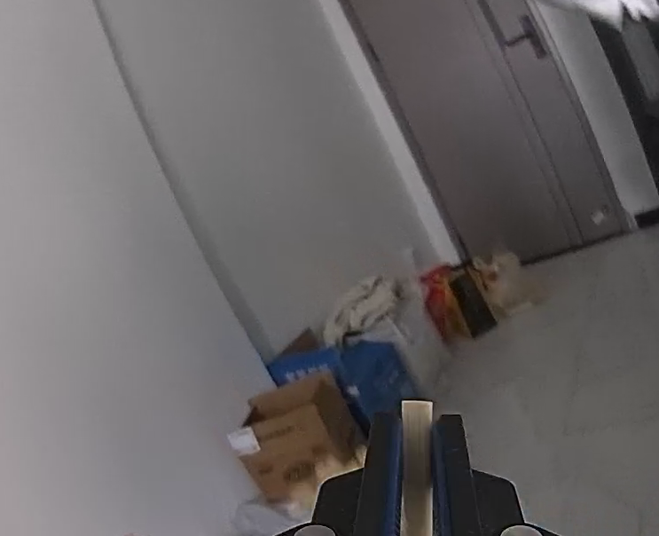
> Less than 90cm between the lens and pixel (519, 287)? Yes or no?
No.
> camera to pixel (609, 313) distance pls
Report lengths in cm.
Roughly 160.6cm.
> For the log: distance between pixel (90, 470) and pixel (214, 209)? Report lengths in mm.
Roughly 836mm.
